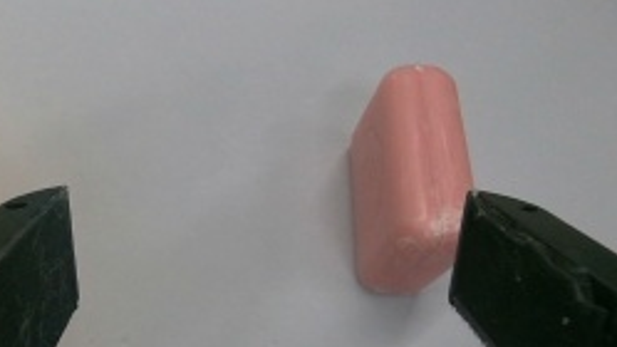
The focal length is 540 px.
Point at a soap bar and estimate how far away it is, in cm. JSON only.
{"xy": [410, 167], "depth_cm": 18.5}
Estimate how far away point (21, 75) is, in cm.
25.0
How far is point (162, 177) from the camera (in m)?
0.23
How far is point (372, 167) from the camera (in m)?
0.21
